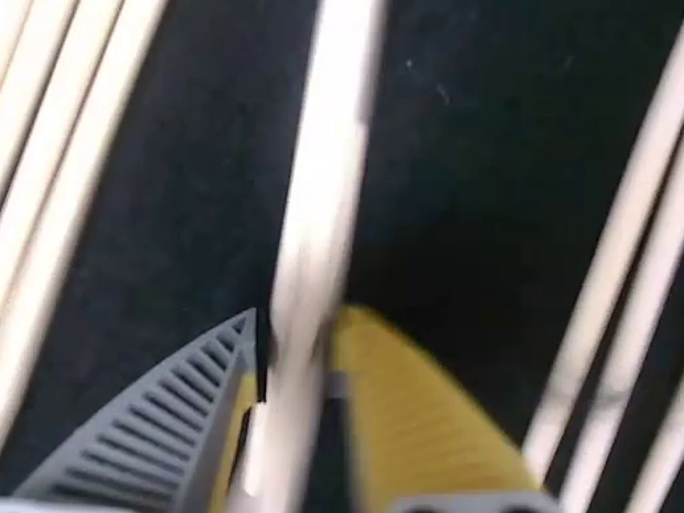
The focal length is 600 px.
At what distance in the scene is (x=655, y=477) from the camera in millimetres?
149

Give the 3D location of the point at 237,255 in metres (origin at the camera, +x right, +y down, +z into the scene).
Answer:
(-0.022, 0.000, 0.125)

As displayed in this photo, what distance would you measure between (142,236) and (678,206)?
0.352 ft

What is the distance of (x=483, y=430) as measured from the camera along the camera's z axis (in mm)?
95

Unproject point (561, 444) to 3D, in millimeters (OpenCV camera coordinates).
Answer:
(50, 43, 146)

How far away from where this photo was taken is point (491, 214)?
126 mm

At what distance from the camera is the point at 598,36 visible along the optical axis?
0.378 ft

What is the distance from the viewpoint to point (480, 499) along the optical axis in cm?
7.9

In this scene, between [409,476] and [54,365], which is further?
[54,365]

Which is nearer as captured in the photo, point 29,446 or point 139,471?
point 139,471

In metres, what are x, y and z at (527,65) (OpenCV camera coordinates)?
(0.035, -0.036, 0.116)

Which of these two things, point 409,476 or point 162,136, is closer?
point 409,476

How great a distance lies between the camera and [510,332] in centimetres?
13.6

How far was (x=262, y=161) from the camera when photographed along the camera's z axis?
0.390 ft

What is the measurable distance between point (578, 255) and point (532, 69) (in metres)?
0.04

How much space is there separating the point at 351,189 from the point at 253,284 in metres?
0.03

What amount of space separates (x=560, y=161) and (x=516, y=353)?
0.141 feet

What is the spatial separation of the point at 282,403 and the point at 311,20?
77mm

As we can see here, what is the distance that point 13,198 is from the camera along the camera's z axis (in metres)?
0.12

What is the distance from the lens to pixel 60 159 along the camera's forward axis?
0.373 ft

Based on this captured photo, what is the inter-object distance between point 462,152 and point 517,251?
0.03 meters
